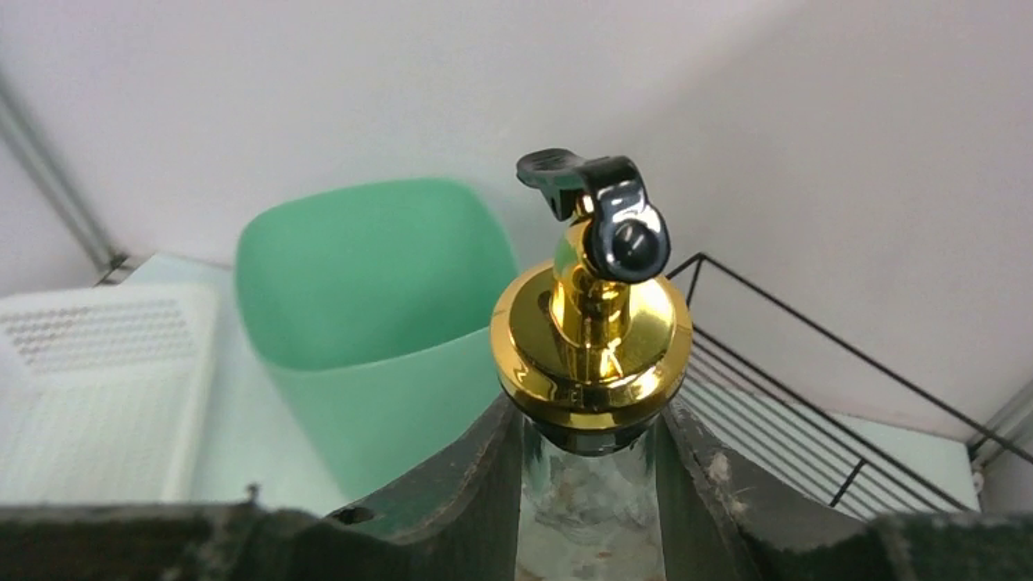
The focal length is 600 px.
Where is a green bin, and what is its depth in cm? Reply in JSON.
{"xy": [377, 269], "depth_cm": 60.4}
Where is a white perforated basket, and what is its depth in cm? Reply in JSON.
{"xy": [104, 347], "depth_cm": 65.3}
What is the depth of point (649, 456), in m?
0.131
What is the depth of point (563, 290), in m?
0.094
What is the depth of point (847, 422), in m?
0.745
